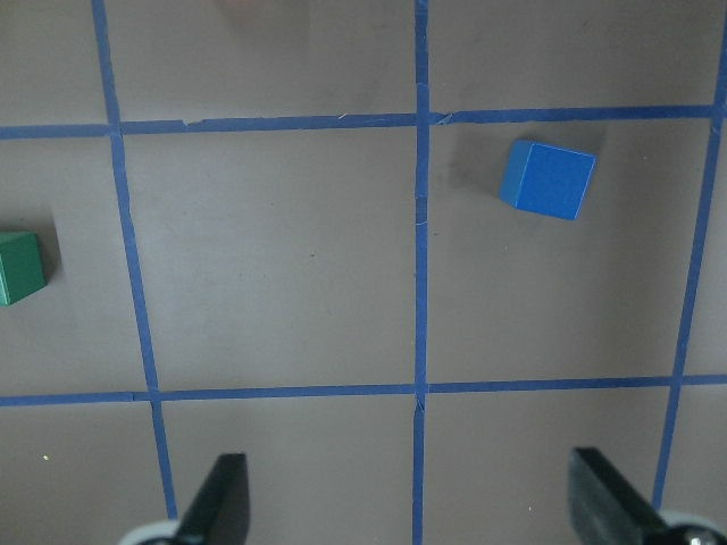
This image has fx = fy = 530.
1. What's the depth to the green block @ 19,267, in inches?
16.7 in.
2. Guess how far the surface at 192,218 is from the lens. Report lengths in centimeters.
44.2 cm.
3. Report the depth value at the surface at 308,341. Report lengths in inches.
18.7 in.
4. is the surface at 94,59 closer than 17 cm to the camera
No.
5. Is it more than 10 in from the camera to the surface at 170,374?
Yes.
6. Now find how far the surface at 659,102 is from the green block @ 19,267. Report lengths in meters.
0.528 m.
